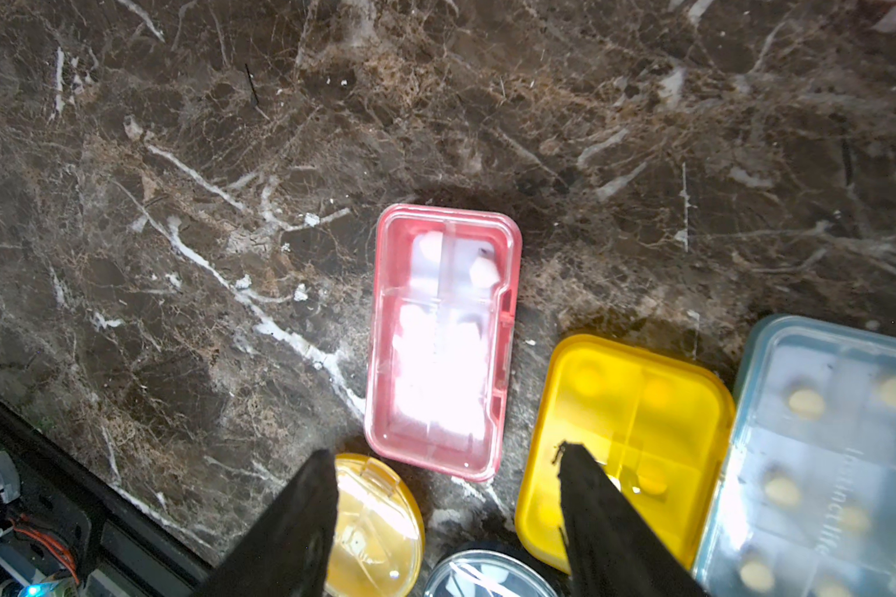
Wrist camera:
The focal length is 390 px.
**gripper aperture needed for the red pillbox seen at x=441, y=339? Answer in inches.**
roughly 2.6 in

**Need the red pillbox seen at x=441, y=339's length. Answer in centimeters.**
roughly 11.5 cm

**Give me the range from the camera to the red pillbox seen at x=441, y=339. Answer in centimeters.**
roughly 18.6 cm

